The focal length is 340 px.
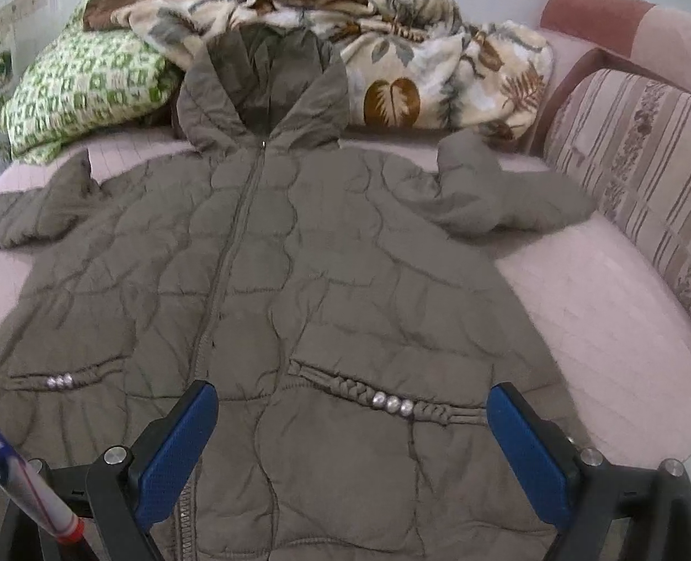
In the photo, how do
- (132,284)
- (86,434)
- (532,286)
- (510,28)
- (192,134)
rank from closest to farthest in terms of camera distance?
(86,434)
(132,284)
(532,286)
(192,134)
(510,28)

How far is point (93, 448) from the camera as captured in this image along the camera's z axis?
6.04 inches

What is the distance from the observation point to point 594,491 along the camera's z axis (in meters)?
0.048

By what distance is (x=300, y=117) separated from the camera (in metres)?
0.479

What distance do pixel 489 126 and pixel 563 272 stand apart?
1.263ft

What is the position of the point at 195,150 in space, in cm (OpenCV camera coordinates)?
(-24.7, -21.3, 48.8)

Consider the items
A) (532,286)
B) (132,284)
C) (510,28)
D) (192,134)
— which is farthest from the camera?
(510,28)

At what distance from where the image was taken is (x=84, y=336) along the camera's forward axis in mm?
214

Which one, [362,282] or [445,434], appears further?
[362,282]

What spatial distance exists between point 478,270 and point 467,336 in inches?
3.06

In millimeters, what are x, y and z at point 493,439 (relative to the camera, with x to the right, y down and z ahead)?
(94, 101, 185)

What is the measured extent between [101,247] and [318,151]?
1.082 ft

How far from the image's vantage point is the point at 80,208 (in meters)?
0.331

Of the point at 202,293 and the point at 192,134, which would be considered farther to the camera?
the point at 192,134

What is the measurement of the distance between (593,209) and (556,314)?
33.5 centimetres

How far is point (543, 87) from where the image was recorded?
600 millimetres

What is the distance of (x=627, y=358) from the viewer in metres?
0.276

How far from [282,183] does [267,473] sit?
34.7cm

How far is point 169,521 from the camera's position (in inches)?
5.37

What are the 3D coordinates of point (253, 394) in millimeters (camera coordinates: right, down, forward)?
(-59, 72, 203)

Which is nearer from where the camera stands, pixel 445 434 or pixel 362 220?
pixel 445 434

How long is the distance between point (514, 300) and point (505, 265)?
0.124 m

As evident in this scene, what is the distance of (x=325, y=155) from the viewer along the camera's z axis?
47.7cm
